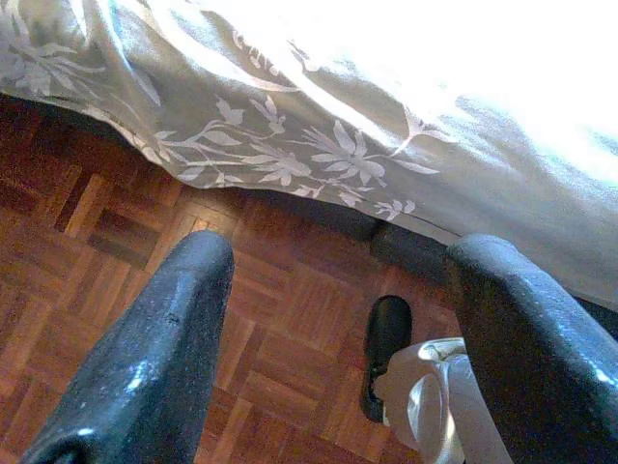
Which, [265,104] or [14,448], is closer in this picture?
[265,104]

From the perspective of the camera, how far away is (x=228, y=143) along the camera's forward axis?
366 mm

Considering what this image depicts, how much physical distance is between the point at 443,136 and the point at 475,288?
20.5 centimetres

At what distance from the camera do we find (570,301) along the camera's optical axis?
2.68 inches

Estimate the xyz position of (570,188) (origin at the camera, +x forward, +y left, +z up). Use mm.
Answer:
(259, -175, 28)

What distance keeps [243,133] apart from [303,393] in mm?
507

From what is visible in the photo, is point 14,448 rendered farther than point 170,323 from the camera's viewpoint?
Yes

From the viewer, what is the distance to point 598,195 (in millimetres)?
256

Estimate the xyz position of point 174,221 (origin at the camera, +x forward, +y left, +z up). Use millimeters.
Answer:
(726, 256, 17)

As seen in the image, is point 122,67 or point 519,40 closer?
point 519,40

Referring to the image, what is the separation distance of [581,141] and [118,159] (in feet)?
2.427

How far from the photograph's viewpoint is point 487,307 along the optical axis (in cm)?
8.1

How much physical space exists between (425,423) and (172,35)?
14.40 inches

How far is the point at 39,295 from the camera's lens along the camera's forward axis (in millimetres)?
721

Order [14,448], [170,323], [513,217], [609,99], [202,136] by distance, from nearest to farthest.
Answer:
[170,323] → [609,99] → [513,217] → [202,136] → [14,448]

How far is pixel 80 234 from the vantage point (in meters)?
0.733

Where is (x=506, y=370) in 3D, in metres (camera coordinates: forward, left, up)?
(0.073, -0.037, -0.027)

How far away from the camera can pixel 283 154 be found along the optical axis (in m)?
0.354

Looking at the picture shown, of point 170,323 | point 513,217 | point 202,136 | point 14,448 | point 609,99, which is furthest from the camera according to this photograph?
point 14,448

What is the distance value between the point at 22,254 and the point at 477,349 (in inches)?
34.46

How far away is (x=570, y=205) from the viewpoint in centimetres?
26.5

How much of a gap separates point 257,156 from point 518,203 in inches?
9.02

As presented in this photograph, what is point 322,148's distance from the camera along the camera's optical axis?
0.321 meters
